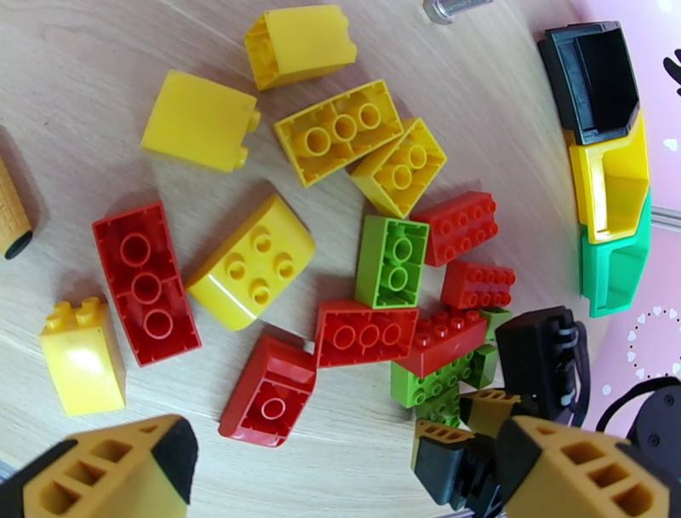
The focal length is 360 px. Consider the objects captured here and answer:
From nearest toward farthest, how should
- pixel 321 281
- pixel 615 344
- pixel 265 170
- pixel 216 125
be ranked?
pixel 216 125 → pixel 265 170 → pixel 321 281 → pixel 615 344

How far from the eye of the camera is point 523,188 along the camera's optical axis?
0.281 meters

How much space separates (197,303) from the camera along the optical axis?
16.1 centimetres

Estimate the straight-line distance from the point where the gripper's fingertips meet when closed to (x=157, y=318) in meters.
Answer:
0.096

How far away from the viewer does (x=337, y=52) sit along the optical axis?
0.138 meters

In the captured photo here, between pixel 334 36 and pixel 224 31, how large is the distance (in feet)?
0.181

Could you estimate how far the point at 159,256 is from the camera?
0.430 feet

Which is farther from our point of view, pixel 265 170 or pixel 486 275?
pixel 486 275

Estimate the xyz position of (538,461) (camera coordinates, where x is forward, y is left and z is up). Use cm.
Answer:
(6.8, -4.8, -4.8)

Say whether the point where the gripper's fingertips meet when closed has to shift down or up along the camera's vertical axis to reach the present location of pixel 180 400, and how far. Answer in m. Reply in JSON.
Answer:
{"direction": "down", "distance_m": 0.022}

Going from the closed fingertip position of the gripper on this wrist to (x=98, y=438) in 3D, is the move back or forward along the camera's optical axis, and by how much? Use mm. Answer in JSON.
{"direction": "back", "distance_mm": 25}

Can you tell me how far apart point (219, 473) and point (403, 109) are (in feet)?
0.822

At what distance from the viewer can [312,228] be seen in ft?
0.609

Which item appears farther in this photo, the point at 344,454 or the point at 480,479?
the point at 344,454

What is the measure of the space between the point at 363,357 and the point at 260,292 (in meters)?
0.072

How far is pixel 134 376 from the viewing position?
0.149 m

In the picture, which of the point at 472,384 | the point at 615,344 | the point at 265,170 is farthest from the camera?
the point at 615,344

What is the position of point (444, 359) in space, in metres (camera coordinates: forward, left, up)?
(0.217, -0.065, -0.059)

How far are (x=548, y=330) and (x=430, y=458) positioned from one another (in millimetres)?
114

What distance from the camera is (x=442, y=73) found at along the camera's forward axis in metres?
0.209

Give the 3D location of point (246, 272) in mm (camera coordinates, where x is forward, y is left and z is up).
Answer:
(148, 41, -2)

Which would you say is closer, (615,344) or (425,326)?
(425,326)

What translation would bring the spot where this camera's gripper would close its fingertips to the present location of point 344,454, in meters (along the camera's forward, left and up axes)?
(0.143, 0.001, -0.088)

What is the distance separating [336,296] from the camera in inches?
7.95

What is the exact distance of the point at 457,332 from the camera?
0.221m

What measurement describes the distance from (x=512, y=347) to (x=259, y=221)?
145 mm

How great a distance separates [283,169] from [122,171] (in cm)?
7.9
